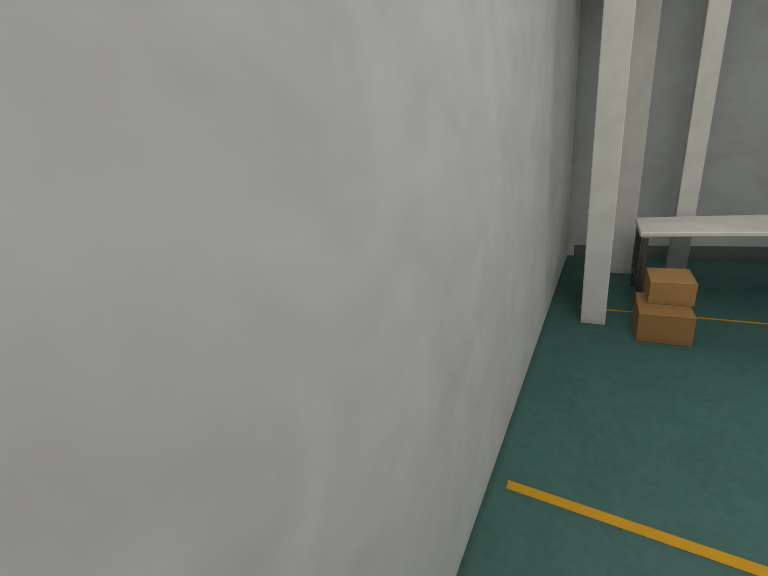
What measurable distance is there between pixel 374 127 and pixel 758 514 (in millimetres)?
2506

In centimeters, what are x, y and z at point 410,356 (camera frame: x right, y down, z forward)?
(7.7, 19.9, 103.4)

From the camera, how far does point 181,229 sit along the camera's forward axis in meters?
0.442

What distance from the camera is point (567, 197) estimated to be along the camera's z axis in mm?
5273

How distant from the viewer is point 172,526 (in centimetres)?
45.9

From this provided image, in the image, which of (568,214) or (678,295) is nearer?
(678,295)

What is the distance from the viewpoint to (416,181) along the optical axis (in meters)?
0.986

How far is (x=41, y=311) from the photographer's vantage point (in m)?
0.335

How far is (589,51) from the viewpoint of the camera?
4.988m

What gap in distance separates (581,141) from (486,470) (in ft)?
17.319

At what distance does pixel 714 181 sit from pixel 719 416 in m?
4.056

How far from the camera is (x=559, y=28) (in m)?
3.226

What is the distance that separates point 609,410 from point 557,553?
1.190 meters

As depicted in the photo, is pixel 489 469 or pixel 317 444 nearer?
pixel 317 444

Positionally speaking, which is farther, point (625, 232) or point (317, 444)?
point (625, 232)

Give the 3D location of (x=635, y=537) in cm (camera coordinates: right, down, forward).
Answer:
(118.7, 117.8, 167.9)

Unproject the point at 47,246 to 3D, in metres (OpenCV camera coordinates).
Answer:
(-0.317, -0.039, 0.335)

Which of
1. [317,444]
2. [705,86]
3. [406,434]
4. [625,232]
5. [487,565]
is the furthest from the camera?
[625,232]

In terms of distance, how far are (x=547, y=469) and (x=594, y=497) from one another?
0.845ft

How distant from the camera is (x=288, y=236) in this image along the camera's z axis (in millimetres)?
595

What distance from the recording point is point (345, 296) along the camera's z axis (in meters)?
0.743

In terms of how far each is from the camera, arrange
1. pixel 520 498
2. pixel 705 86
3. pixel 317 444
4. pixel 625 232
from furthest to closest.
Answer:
pixel 625 232, pixel 705 86, pixel 520 498, pixel 317 444

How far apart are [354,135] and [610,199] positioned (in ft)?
10.872
